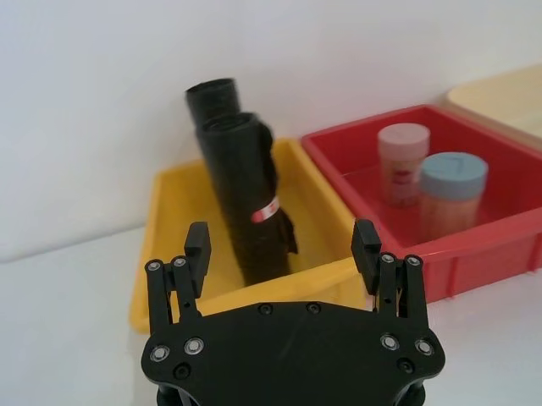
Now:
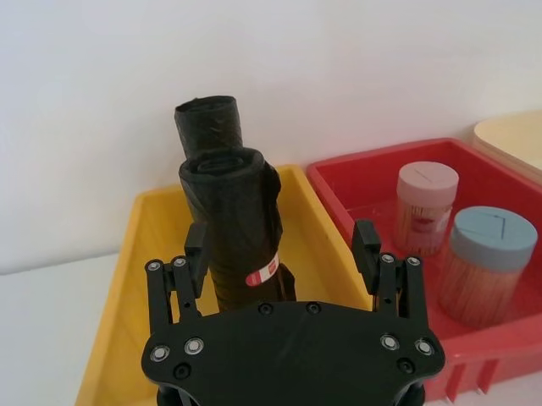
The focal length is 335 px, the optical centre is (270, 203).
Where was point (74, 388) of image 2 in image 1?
[119, 327]
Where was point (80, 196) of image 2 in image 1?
[107, 178]
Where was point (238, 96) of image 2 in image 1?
[237, 79]
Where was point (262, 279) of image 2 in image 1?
[264, 217]
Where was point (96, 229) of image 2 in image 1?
[122, 208]
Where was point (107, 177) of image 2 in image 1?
[129, 159]
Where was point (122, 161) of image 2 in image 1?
[141, 144]
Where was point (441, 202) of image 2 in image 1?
[415, 155]
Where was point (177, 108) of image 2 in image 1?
[186, 91]
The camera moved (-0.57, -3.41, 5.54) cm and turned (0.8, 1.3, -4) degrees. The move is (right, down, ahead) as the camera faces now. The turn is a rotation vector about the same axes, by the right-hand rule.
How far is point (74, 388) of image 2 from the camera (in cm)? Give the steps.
In image 1: (119, 327)
Lens distortion: small
Corrected for the turn = (119, 327) rotated by (-0.8, -1.3, 4) degrees = (100, 322)
Disparity in y = 322 − 388 = -66 px
Pixels from centre = 322 − 203 = 119 px
Depth = (focal length × move down − pixels from centre × move ahead) / disparity = (335 × (-3.41) − 119 × 5.54) / (-66) = (-1142.35 − 659.26) / (-66) = -1801.61 / (-66) = 27.3 cm
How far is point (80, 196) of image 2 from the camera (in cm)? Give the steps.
In image 1: (107, 178)
Lens distortion: small
Corrected for the turn = (107, 178) rotated by (-0.8, -1.3, 4) degrees = (100, 171)
Disparity in y = 171 − 196 = -25 px
Pixels from centre = 171 − 203 = -32 px
Depth = (focal length × move down − pixels from centre × move ahead) / disparity = (335 × (-3.41) − (-32) × 5.54) / (-25) = (-1142.35 − (-177.28)) / (-25) = -965.07 / (-25) = 38.6 cm
